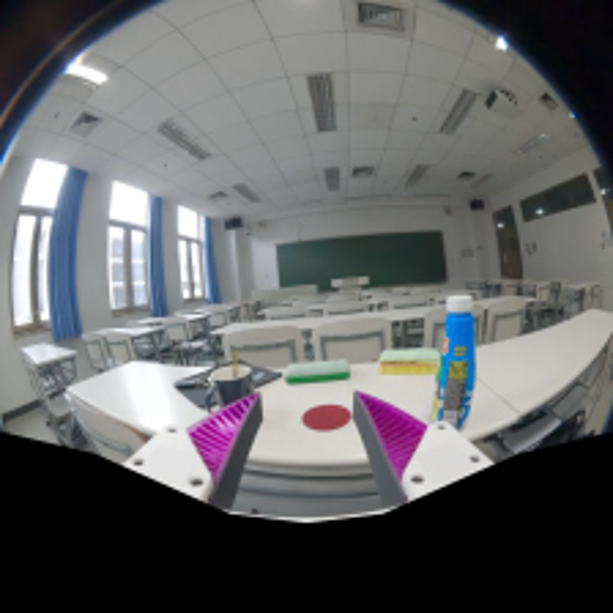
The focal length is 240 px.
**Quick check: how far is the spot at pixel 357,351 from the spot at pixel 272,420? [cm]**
87.8 cm

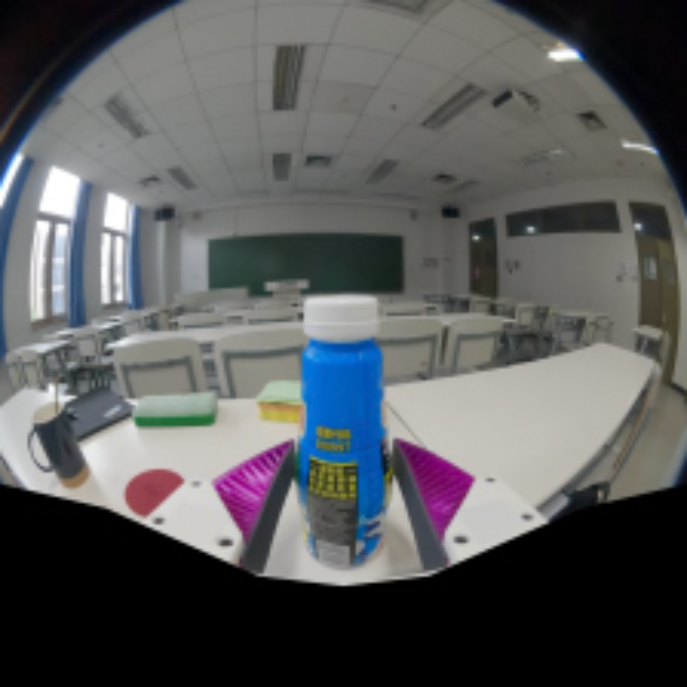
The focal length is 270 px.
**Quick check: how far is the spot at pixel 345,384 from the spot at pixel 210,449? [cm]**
30.0 cm

